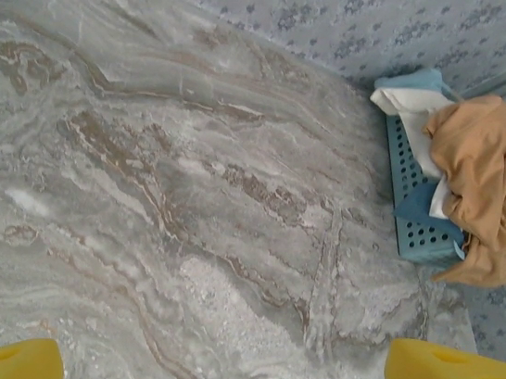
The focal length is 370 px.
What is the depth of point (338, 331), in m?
0.42
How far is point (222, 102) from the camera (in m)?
0.41
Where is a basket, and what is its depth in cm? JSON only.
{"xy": [423, 245], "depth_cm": 50.1}
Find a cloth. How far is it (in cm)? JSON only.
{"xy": [469, 132], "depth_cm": 44.5}
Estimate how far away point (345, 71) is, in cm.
58.2
